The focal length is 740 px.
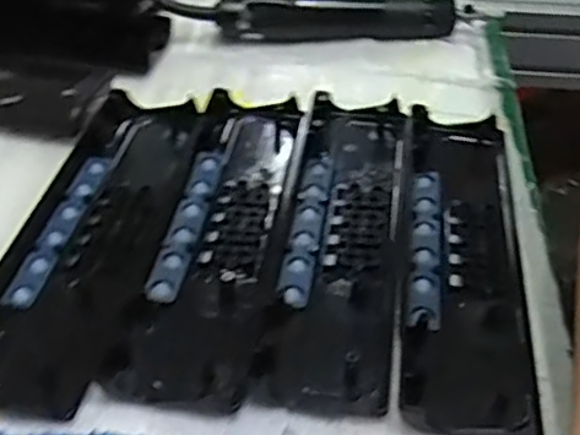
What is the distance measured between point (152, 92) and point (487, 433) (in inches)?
13.64

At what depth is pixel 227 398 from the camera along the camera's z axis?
1.127 ft

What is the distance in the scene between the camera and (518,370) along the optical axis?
0.360 metres

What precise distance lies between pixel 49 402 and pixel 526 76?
0.547m

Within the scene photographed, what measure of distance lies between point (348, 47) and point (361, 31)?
23mm

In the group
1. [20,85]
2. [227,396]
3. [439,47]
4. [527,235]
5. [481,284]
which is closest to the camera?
[227,396]

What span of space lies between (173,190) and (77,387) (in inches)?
6.06

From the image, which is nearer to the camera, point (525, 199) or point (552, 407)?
point (552, 407)

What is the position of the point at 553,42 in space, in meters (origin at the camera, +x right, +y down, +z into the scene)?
(0.248, -0.165, 0.683)

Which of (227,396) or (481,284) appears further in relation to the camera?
(481,284)

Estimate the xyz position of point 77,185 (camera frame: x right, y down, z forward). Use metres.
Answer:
(-0.130, -0.020, 0.456)

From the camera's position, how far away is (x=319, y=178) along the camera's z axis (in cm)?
46.9

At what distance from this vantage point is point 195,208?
0.446m

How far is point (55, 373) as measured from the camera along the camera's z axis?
352mm

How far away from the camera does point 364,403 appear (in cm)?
34.2

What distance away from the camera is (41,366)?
1.166 ft

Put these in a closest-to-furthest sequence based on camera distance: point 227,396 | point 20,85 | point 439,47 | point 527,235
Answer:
1. point 227,396
2. point 527,235
3. point 20,85
4. point 439,47

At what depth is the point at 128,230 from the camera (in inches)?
16.79

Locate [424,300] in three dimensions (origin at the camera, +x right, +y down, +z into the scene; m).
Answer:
(0.072, 0.044, 0.389)

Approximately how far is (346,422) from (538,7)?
1.595 ft

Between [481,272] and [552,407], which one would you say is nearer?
[552,407]

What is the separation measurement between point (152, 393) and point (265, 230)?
11.8 cm

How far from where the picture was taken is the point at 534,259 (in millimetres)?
427
